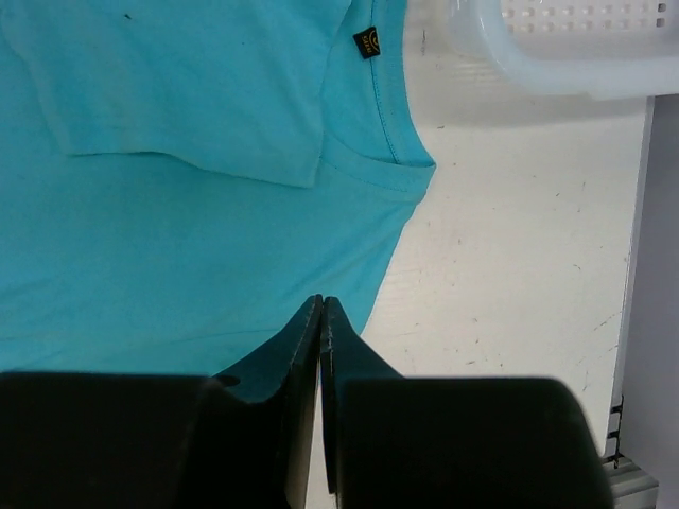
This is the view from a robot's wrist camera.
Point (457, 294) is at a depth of 13 inches.
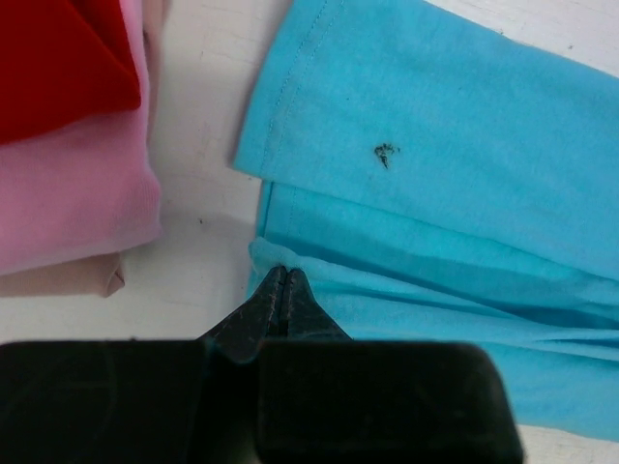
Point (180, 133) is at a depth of 7 inches.
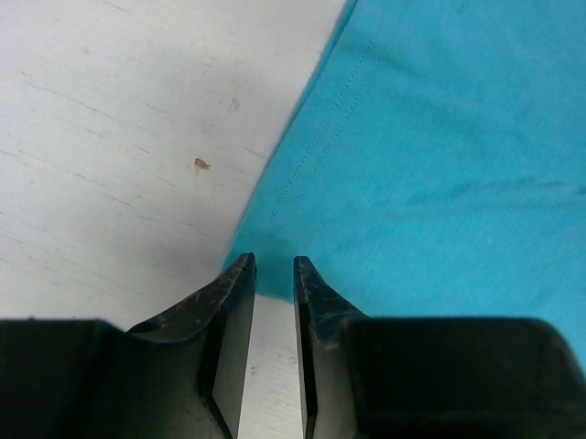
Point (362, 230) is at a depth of 6 inches.
